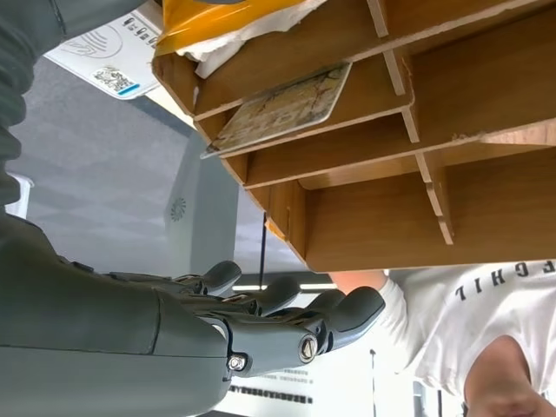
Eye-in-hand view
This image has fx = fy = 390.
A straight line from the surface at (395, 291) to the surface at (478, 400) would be 21 centimetres long.
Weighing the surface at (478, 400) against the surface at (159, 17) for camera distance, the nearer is the surface at (159, 17).
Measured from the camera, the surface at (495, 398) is 63 centimetres away.
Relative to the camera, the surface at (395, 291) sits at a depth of 70 centimetres.
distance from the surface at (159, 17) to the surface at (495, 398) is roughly 72 centimetres
